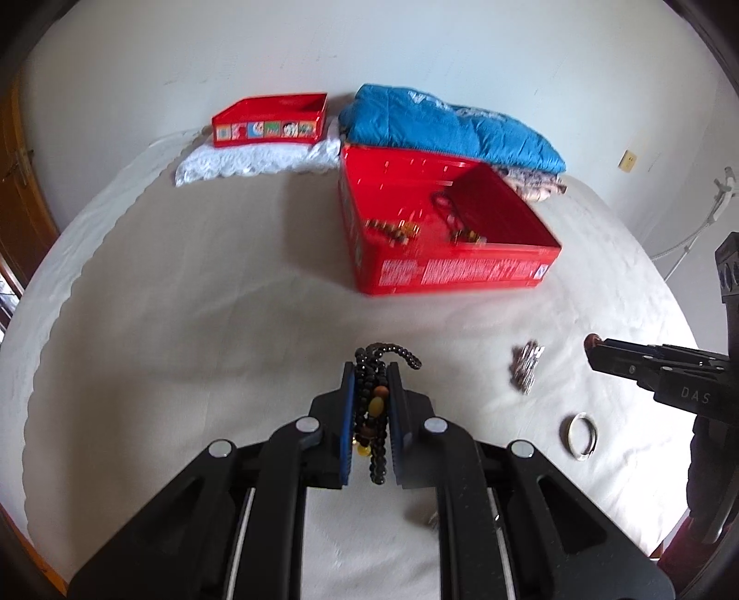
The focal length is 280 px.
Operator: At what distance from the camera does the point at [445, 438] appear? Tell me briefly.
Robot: The point at [445, 438] appears at a camera distance of 2.6 in.
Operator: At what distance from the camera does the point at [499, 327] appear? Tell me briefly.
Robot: The point at [499, 327] appears at a camera distance of 11.1 in.
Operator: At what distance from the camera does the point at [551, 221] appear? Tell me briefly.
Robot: The point at [551, 221] appears at a camera distance of 18.1 in.
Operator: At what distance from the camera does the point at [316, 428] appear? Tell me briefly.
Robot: The point at [316, 428] appears at a camera distance of 2.7 in.
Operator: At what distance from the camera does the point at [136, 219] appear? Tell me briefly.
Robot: The point at [136, 219] appears at a camera distance of 12.9 in.
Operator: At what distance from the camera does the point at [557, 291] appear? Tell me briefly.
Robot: The point at [557, 291] appears at a camera distance of 13.1 in.
